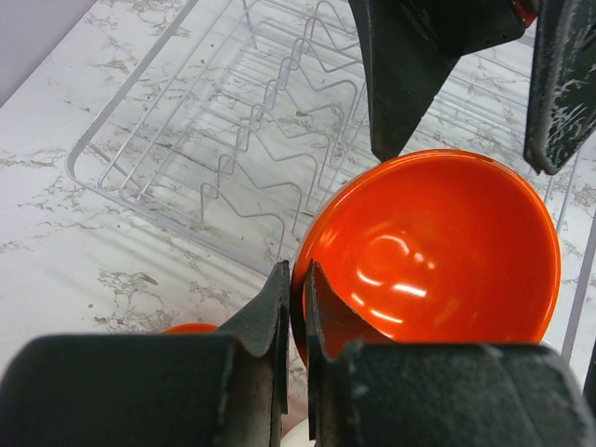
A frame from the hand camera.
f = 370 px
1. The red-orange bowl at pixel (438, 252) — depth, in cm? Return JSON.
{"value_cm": 16.9}
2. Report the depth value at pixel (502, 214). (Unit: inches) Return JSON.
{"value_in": 5.9}
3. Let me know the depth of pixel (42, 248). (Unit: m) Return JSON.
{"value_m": 0.377}
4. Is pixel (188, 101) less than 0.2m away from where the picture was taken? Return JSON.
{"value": false}
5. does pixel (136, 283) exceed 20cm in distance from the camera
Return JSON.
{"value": true}
